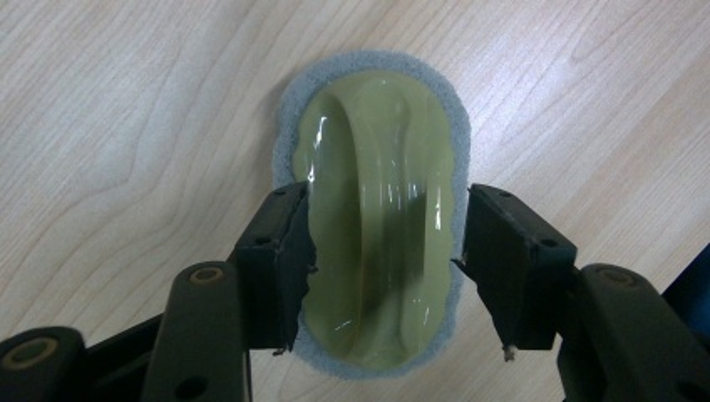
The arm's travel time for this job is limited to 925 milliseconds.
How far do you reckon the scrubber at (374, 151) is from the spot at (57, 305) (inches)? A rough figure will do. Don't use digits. six inches
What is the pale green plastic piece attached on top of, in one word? Sponge
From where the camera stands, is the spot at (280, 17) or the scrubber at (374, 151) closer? the scrubber at (374, 151)
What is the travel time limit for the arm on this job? The travel time limit is 925 milliseconds.
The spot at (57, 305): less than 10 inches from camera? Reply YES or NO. YES
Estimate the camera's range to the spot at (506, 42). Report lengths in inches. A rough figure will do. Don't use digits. six inches
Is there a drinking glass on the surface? No, there isn't.
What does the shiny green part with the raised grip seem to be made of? It seems to be made of glossy plastic.
